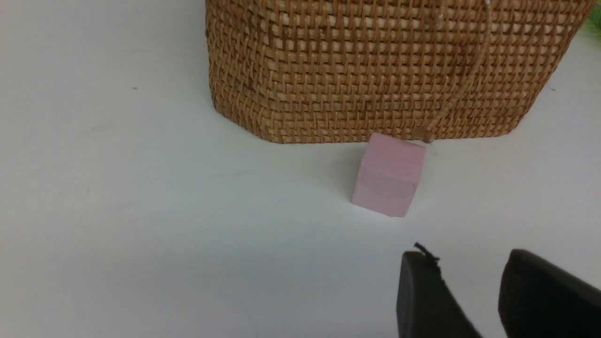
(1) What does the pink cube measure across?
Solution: About 34 mm.
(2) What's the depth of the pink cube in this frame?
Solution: About 252 mm.
